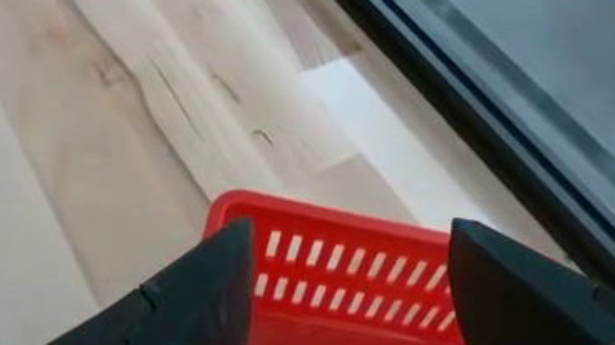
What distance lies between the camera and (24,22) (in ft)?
0.86

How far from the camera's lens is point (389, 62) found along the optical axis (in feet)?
0.97

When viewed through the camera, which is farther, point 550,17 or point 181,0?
point 550,17

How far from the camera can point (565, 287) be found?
7.6 centimetres

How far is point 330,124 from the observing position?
0.867ft

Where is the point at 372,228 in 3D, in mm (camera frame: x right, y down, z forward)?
(21, 17, 172)

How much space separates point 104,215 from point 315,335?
0.312 feet

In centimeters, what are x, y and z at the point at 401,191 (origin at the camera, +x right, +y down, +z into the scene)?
(4.3, 0.9, 25.1)

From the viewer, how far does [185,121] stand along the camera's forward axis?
0.25m

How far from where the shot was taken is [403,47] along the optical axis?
290 millimetres

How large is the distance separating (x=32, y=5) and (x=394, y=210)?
204mm

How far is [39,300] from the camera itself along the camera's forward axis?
0.20 m

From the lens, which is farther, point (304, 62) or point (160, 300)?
point (304, 62)

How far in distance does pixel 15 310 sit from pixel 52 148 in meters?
0.07

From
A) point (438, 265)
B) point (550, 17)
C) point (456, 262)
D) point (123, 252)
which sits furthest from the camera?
point (550, 17)

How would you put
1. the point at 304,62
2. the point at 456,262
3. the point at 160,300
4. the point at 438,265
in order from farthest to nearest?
the point at 304,62 > the point at 438,265 > the point at 456,262 > the point at 160,300

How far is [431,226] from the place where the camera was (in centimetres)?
24.4

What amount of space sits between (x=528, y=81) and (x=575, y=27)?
1.242ft

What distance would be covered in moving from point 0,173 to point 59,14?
9.5 cm

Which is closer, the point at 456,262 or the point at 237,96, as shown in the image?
the point at 456,262

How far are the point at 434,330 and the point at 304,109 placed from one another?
119 millimetres

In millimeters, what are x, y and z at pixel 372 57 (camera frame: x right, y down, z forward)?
(36, -63, 296)

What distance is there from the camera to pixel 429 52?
28.0 centimetres
